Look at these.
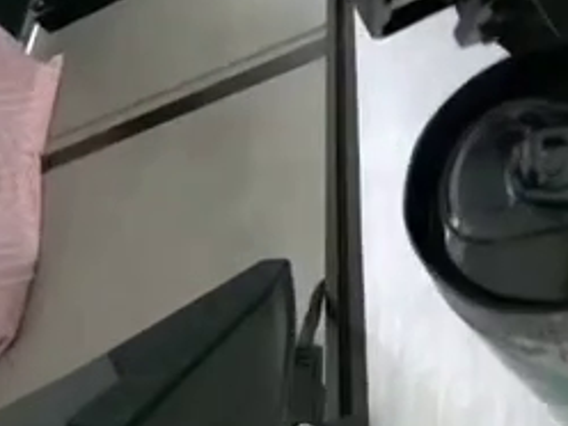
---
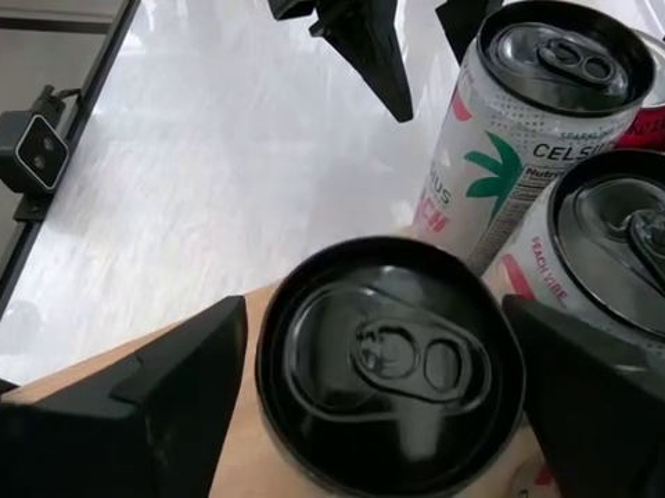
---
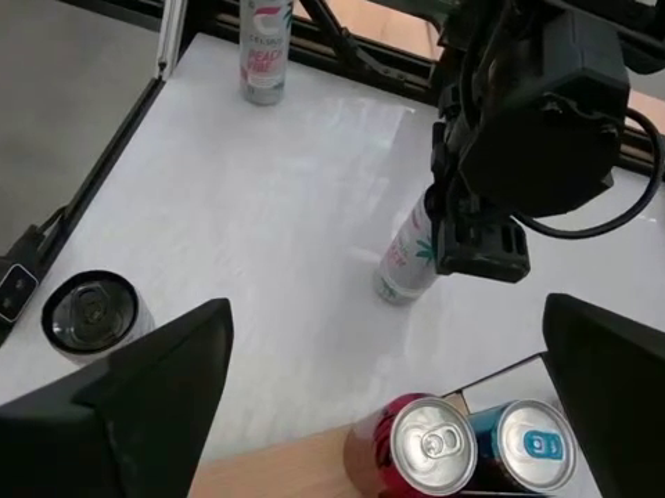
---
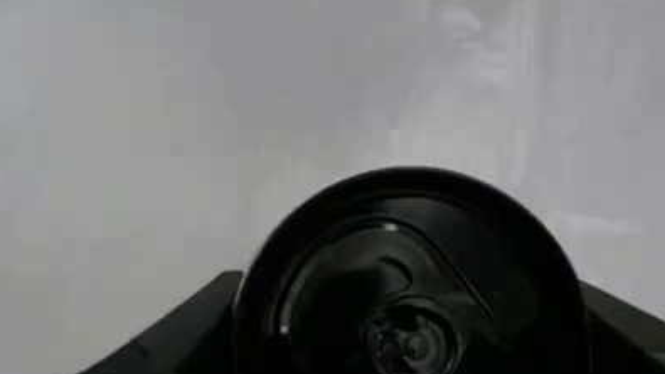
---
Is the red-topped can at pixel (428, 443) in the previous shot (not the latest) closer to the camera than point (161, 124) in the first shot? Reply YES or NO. YES
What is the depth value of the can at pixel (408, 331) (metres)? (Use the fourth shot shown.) 0.09 m
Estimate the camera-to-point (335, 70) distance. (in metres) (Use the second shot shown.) 0.43 m
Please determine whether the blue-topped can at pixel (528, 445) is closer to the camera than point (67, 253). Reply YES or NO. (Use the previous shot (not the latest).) YES
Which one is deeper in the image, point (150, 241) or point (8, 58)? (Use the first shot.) Point (8, 58)
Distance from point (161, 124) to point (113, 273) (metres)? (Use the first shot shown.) 0.45 m
